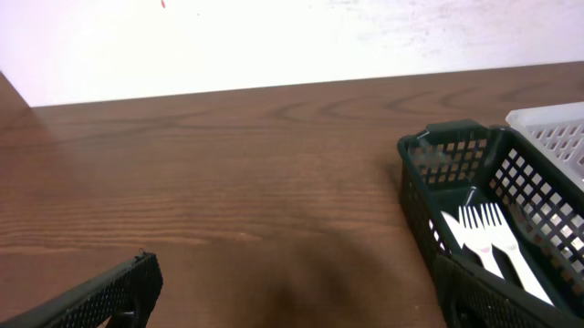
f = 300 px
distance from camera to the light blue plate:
Can't see any light blue plate
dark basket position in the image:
<429, 197>
